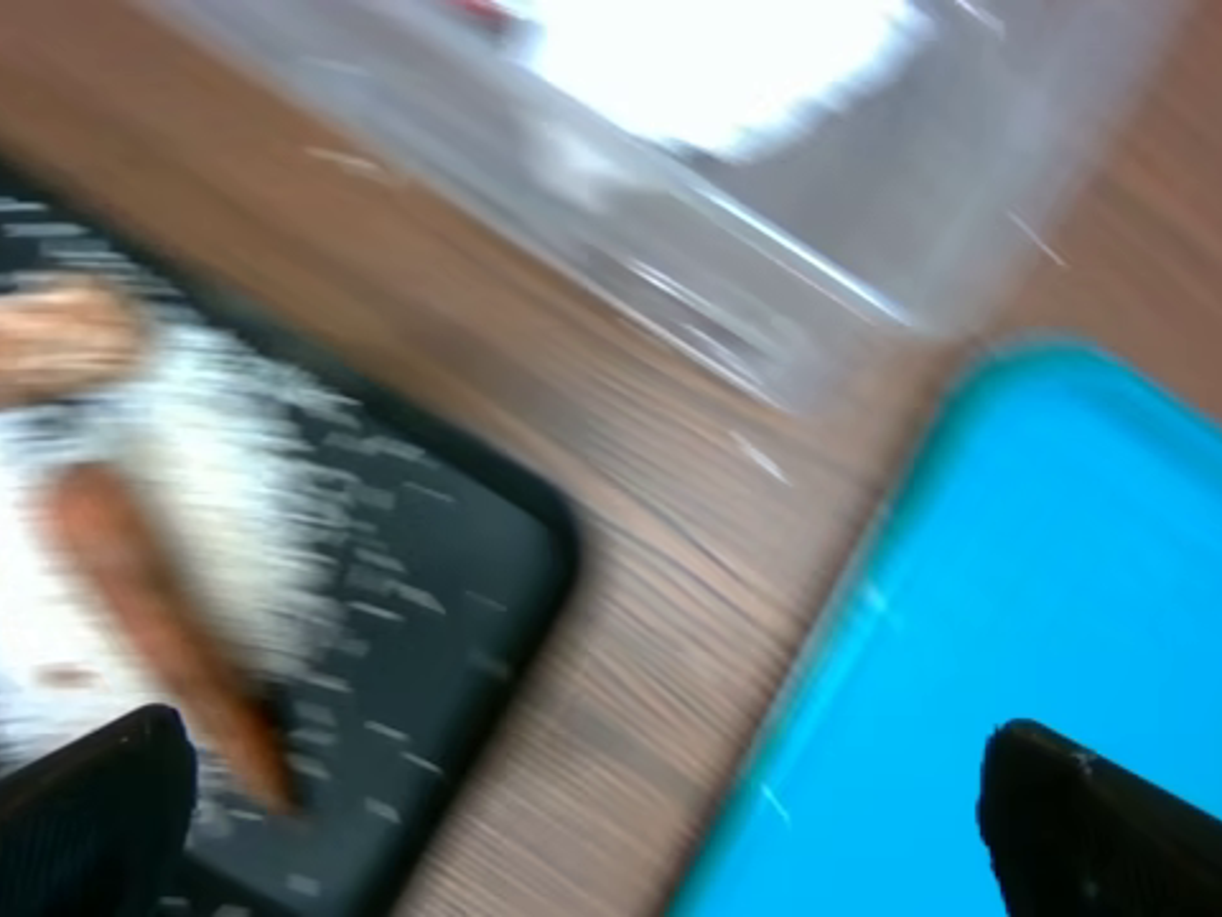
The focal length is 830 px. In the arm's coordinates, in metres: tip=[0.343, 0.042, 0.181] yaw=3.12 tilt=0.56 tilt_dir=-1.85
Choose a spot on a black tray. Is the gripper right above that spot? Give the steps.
Black tray: pixel (482, 543)
Spot straight below the gripper: (503, 608)
Error right in the picture ≈ -0.007 m
Error up in the picture ≈ 0.022 m
Picture right, in the arm's axes = (cos(yaw), sin(yaw)) = (cos(3.12), sin(3.12)) = (-1.000, 0.022)
Picture up, in the arm's axes = (-sin(yaw), cos(yaw)) = (-0.022, -1.000)
Move = error right * picture right + error up * picture up = -0.007 * (-1.000, 0.022) + 0.022 * (-0.022, -1.000) = (0.007, -0.022) m
Target = tip + move = (0.343, 0.042) + (0.007, -0.022) = (0.350, 0.020) m
Length of the move = sqrt(0.007^2 + (-0.022)^2) = 0.023 m
Lined up (within 0.02 m)? 0.023 >= 0.02, so no
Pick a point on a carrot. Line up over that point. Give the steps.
Carrot: pixel (98, 531)
Spot straight below the gripper: (503, 608)
Error right in the picture ≈ -0.119 m
Error up in the picture ≈ 0.025 m
Picture right, in the arm's axes = (cos(yaw), sin(yaw)) = (cos(3.12), sin(3.12)) = (-1.000, 0.022)
Picture up, in the arm's axes = (-sin(yaw), cos(yaw)) = (-0.022, -1.000)
Move = error right * picture right + error up * picture up = -0.119 * (-1.000, 0.022) + 0.025 * (-0.022, -1.000) = (0.118, -0.028) m
Target = tip + move = (0.343, 0.042) + (0.118, -0.028) = (0.461, 0.014) m
Length of the move = sqrt(0.118^2 + (-0.028)^2) = 0.121 m
Lined up already (within 0.02 m)? 0.121 >= 0.02, so no
